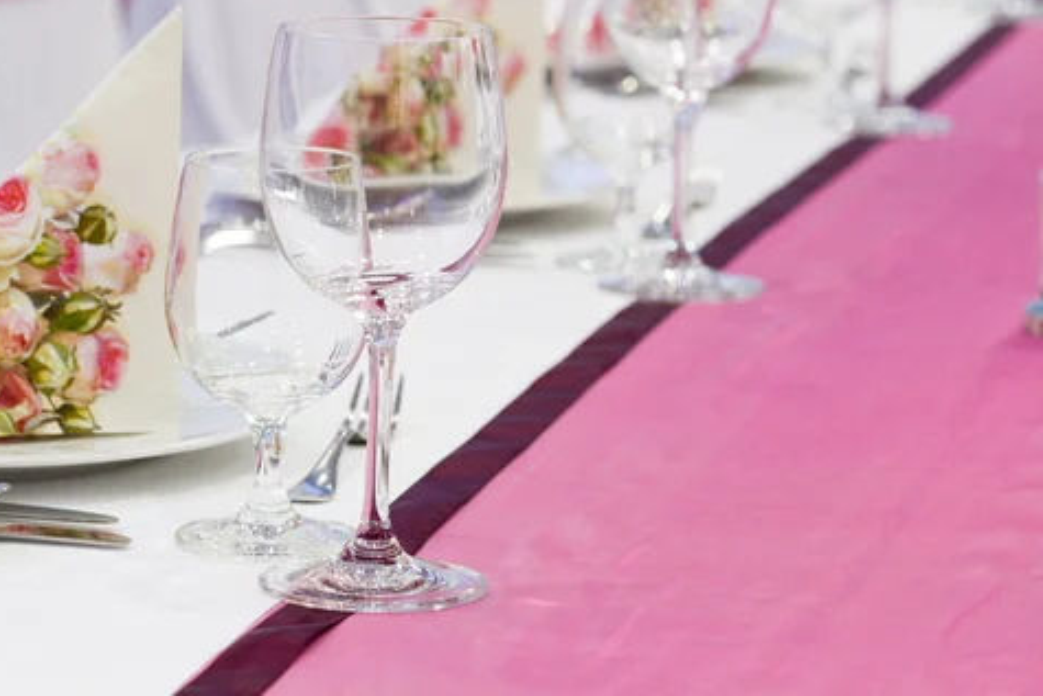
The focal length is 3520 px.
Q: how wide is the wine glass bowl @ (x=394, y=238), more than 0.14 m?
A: No.
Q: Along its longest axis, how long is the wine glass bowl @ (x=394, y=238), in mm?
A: I make the wine glass bowl @ (x=394, y=238) about 198 mm.
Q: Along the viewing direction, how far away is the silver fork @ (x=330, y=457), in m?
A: 1.304 m or so.
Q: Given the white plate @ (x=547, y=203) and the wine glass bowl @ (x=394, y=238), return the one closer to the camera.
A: It looks like the wine glass bowl is nearer.
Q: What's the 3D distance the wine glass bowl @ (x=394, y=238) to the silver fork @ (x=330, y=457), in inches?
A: Best guess: 5.9 in.
